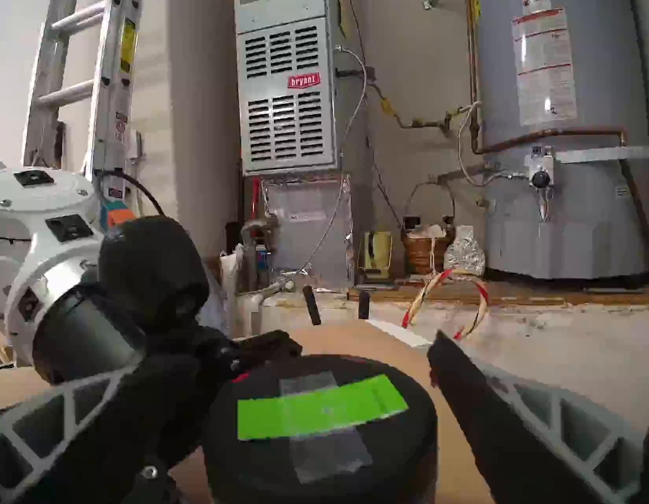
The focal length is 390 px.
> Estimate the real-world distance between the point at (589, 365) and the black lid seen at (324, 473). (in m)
1.4
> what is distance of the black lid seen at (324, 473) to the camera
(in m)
0.1
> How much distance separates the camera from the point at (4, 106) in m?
1.7
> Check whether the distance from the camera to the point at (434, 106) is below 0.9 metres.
Nope.
